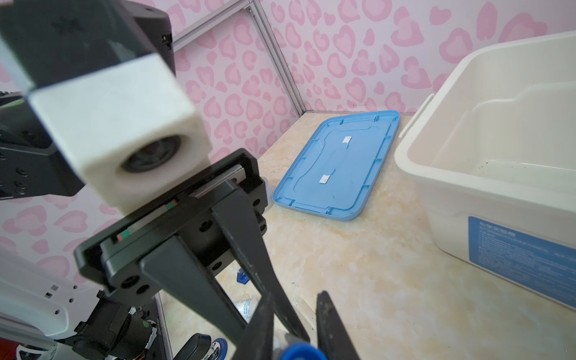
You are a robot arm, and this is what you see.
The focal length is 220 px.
How much distance separates the camera from the surface at (409, 338)?
Options: 260 mm | 164 mm
260 mm
Depth estimate for the surface at (57, 338), please.
Options: 153 mm | 484 mm | 225 mm | 330 mm
330 mm
What's the depth of the surface at (440, 149) in this frame?
Options: 1714 mm | 504 mm | 929 mm | 273 mm
273 mm
What distance separates the surface at (426, 36) from the camera?
Options: 442 mm | 1431 mm | 796 mm
442 mm
Does the camera see the surface at (358, 224) at a greater distance than the surface at (478, 250)?
Options: No | Yes
Yes
How far is the surface at (524, 347) from where the picture was taken?
Options: 212 mm | 908 mm | 439 mm
212 mm
What distance separates the surface at (478, 250) from the surface at (524, 347)?
Options: 55 mm | 92 mm
92 mm
Estimate, in the real 3D scene, the distance from the surface at (358, 224) to the surface at (426, 36).
Options: 392 mm | 814 mm
392 mm
